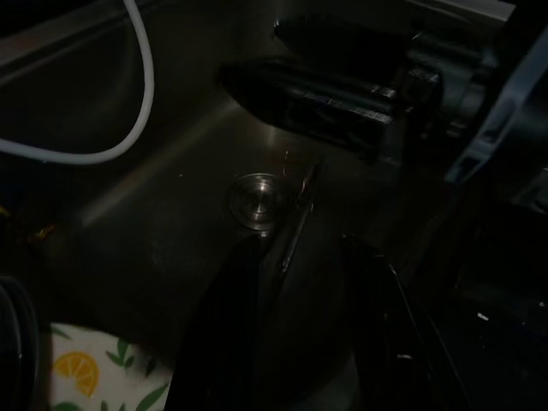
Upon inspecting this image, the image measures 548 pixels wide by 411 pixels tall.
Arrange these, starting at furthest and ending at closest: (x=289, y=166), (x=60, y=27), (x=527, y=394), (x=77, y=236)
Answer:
(x=289, y=166) → (x=77, y=236) → (x=60, y=27) → (x=527, y=394)

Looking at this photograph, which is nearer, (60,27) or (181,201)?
(60,27)

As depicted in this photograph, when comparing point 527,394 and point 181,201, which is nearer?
point 527,394

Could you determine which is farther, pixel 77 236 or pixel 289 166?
pixel 289 166

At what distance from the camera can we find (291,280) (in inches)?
16.01

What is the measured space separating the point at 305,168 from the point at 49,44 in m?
0.337

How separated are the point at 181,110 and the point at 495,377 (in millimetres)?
460

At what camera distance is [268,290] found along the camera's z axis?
1.302 feet

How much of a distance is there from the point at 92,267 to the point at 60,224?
6.0 cm

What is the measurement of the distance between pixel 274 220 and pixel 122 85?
0.810ft

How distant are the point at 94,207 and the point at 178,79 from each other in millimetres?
198

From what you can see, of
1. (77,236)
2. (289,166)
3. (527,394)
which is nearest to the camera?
(527,394)

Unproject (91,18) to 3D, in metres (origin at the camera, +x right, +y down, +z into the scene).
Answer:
(-0.183, -0.191, 0.335)

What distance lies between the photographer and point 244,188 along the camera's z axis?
0.479 meters

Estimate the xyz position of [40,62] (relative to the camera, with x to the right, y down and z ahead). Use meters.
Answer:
(-0.214, -0.135, 0.308)

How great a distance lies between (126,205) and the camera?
43.1 cm

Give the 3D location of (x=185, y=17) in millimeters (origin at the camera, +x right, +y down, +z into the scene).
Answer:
(-108, -234, 410)

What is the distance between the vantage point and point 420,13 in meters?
0.429

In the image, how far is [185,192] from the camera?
45.9 cm

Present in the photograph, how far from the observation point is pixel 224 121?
1.747ft

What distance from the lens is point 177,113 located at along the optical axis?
18.82 inches

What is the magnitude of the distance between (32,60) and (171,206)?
0.692 feet

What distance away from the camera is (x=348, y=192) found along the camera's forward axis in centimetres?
48.6
